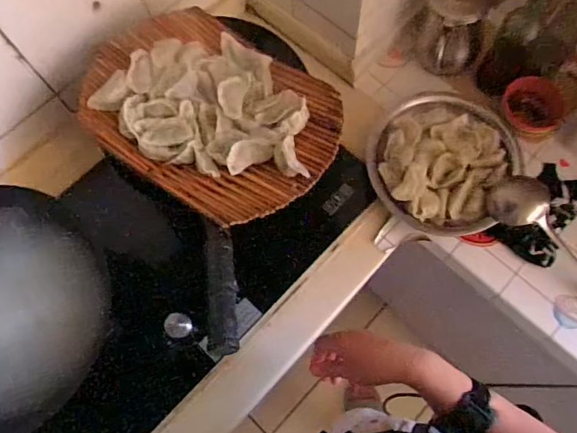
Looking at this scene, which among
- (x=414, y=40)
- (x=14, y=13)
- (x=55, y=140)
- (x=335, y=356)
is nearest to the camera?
(x=335, y=356)

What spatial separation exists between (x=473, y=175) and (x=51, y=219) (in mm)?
667

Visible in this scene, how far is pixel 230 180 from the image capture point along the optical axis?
2.081 ft

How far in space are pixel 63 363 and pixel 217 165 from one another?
35.7 centimetres

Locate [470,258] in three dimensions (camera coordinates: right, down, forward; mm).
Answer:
(305, 70, 741)

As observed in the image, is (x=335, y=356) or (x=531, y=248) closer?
(x=335, y=356)

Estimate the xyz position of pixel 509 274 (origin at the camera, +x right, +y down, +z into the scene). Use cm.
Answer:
(36.8, 9.7, 73.1)

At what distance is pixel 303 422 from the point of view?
1395 mm

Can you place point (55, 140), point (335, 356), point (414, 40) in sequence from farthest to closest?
point (414, 40)
point (55, 140)
point (335, 356)

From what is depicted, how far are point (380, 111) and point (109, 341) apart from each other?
592 mm

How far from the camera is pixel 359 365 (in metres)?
0.54

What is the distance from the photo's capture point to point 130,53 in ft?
2.27

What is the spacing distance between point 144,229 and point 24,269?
16.5 cm

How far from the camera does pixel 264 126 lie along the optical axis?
65.6 cm

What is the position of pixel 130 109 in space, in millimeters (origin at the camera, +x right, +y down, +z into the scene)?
(-221, -149, 662)

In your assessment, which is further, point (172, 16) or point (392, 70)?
point (392, 70)

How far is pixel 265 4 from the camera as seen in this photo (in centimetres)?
89.9

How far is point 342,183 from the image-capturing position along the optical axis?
77.9 cm

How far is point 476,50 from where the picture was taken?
816 mm

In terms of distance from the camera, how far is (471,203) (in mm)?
754

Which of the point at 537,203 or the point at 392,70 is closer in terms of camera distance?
the point at 537,203

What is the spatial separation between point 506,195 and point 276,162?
1.313 feet

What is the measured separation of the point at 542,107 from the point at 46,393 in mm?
935
